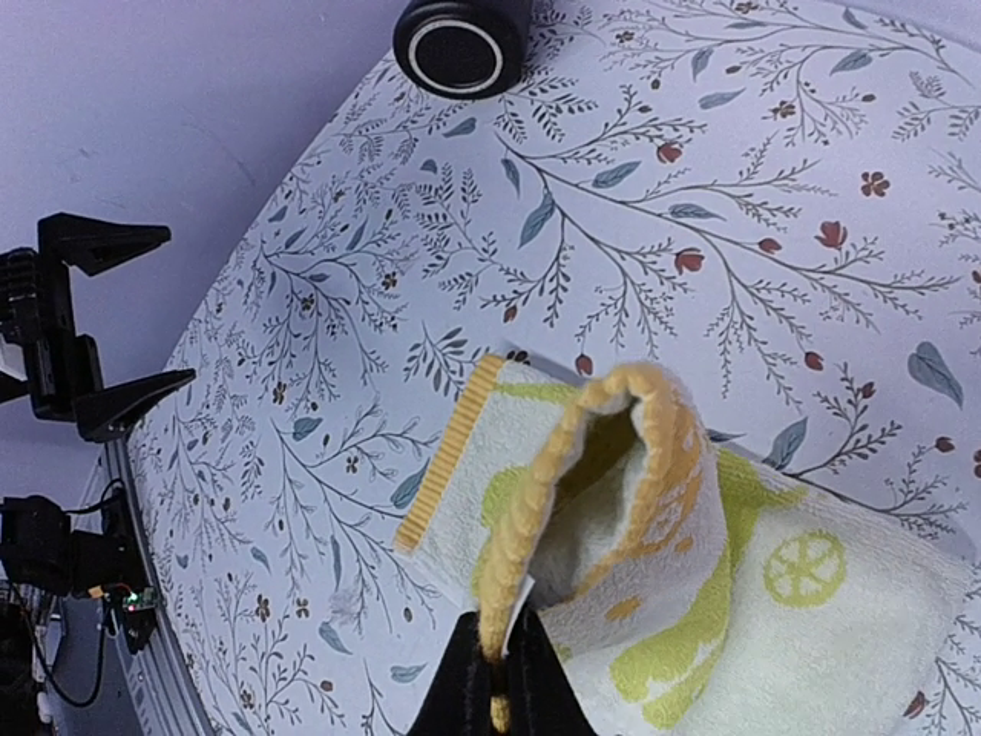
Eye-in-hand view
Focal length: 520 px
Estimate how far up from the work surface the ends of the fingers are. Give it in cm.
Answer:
13.4 cm.
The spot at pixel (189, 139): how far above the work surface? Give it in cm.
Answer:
10.1 cm.
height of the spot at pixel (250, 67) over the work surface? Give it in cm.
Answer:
9.5 cm.
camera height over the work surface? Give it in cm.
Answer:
22.6 cm.
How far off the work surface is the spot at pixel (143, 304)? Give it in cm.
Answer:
4.1 cm.
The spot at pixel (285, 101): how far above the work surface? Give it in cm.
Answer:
3.3 cm.
